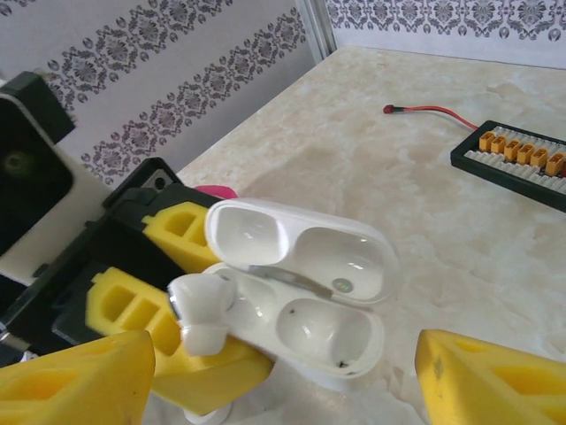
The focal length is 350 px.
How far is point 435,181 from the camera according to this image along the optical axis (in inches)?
15.59

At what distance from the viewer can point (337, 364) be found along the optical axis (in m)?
0.09

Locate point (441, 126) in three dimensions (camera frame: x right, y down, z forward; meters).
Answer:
(0.206, -0.117, 0.450)

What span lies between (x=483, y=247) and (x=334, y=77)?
1.444 ft

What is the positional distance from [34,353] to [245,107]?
646 millimetres

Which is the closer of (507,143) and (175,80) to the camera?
(507,143)

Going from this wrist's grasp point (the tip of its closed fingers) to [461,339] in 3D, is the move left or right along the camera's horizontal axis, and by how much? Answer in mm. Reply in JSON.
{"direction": "right", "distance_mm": 42}

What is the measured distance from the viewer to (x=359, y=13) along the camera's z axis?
632mm

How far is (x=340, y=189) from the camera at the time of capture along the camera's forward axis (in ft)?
1.46

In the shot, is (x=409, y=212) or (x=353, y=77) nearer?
(x=409, y=212)

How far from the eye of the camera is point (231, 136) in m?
0.64

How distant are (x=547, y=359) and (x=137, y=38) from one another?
645mm

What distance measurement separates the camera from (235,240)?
4.23 inches

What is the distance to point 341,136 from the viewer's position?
0.52 m

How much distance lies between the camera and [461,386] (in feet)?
0.24

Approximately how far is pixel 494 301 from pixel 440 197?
129mm

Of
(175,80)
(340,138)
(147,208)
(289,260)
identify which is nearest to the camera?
(289,260)

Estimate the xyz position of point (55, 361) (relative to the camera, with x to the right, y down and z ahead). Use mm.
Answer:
(-48, 31, 73)

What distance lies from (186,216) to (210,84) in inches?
23.04

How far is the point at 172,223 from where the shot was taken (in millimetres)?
132

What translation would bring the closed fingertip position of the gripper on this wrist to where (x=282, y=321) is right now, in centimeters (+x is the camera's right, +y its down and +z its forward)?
(-0.1, -0.6, 0.2)

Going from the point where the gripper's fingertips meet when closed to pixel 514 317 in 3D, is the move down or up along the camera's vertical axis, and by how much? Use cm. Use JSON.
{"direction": "down", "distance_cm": 4.6}

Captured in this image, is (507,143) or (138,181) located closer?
(138,181)

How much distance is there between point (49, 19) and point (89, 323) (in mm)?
555

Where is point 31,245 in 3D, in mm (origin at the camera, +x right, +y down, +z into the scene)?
(-96, 11, 131)

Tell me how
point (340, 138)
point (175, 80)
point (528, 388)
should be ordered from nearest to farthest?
point (528, 388) < point (340, 138) < point (175, 80)

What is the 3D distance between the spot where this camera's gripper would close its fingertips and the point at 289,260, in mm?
23
